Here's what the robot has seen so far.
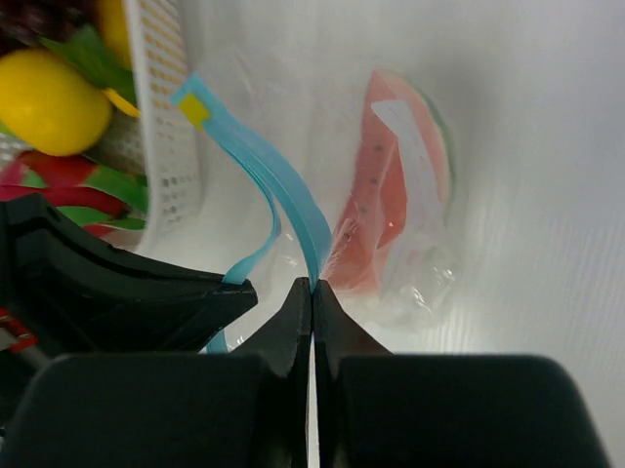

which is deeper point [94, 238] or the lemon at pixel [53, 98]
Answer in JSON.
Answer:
{"value": "lemon at pixel [53, 98]"}
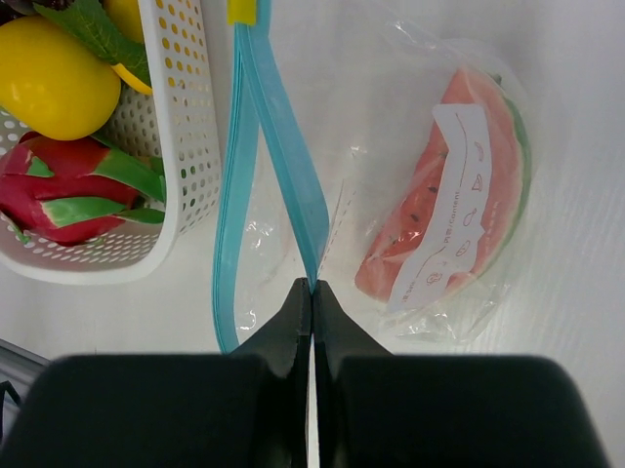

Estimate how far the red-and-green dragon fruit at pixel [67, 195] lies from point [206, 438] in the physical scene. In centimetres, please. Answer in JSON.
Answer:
{"value_cm": 31.1}
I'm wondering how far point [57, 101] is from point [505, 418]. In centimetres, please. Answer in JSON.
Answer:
{"value_cm": 31.0}
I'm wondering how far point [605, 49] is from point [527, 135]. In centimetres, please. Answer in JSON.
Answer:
{"value_cm": 5.6}
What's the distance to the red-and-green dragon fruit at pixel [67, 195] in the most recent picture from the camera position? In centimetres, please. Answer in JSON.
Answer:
{"value_cm": 28.1}
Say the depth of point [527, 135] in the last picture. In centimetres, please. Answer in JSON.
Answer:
{"value_cm": 23.3}
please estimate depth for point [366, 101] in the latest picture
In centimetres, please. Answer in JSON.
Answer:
{"value_cm": 26.4}
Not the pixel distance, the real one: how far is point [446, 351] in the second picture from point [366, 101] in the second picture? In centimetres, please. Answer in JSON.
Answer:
{"value_cm": 19.3}
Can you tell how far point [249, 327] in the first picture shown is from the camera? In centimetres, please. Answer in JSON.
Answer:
{"value_cm": 35.9}
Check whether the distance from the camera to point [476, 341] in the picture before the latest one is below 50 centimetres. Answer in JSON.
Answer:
{"value": true}
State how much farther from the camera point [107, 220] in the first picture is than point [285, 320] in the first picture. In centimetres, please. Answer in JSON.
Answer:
{"value_cm": 23.0}
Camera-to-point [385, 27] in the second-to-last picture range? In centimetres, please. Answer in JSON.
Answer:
{"value_cm": 28.4}
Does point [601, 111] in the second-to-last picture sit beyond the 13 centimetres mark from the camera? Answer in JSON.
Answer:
{"value": true}
